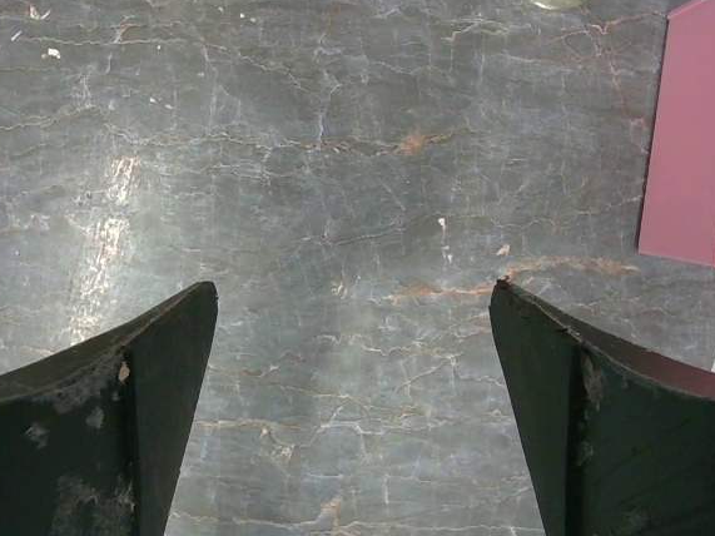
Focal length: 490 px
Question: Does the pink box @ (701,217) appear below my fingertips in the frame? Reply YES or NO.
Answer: NO

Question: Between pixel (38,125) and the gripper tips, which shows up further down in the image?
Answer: the gripper tips

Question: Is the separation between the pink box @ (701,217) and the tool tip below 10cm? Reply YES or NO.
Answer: NO

